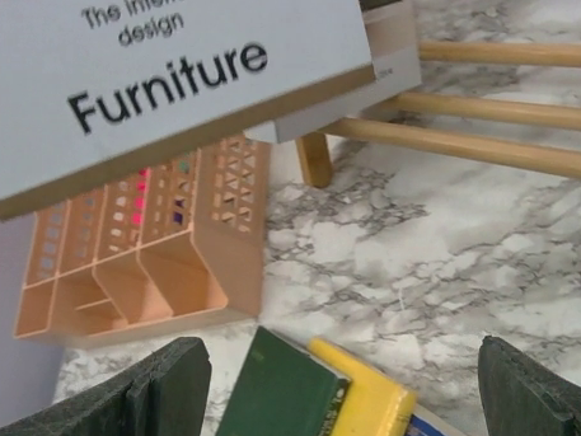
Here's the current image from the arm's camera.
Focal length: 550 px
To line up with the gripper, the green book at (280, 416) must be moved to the right in this image.
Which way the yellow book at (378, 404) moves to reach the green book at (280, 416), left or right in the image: left.
